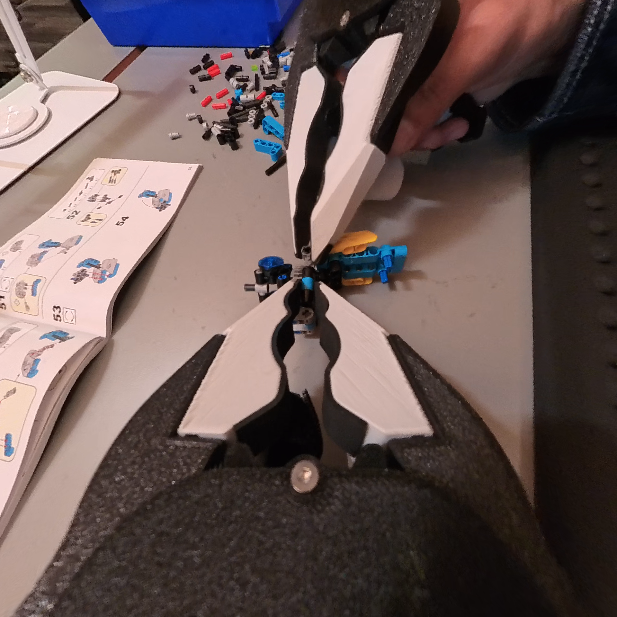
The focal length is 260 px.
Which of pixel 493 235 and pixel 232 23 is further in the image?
pixel 232 23

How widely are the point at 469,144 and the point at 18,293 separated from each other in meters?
0.394

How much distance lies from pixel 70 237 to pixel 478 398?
1.085 feet

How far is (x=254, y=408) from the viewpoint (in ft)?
0.225

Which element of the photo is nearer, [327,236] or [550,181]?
[327,236]

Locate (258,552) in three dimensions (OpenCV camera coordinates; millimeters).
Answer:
(-8, 40, 42)

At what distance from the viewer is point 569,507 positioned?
4.56 inches

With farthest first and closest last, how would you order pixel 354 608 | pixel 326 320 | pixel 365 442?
1. pixel 326 320
2. pixel 365 442
3. pixel 354 608

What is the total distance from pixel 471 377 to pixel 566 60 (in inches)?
7.89

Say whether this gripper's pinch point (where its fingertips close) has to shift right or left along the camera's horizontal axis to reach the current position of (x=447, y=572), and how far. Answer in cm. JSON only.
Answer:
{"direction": "right", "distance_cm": 2.2}

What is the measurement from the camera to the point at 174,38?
36.2 cm

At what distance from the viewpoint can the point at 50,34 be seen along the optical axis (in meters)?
2.096

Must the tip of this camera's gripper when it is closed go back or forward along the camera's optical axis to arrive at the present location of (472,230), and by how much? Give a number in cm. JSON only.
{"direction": "forward", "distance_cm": 4.3}

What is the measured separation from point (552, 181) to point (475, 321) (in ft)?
0.420

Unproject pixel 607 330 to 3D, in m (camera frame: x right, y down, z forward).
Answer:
(0.160, 0.012, 0.139)

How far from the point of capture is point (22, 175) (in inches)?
11.17

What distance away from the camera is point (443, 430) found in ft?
0.210

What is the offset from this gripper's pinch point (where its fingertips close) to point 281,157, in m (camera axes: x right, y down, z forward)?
(-0.026, -0.128, 0.092)

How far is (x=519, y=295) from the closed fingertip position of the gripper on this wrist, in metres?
0.141

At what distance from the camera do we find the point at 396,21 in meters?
0.107

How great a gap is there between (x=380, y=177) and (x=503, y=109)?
0.152 metres

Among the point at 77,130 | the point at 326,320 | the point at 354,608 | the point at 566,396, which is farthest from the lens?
the point at 77,130

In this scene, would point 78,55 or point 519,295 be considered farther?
point 78,55

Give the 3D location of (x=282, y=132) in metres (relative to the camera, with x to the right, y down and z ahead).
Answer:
(-0.026, -0.173, 0.254)

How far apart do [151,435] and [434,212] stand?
0.744 feet

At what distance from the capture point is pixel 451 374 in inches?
6.14

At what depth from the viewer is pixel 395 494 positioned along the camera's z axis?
4.9cm
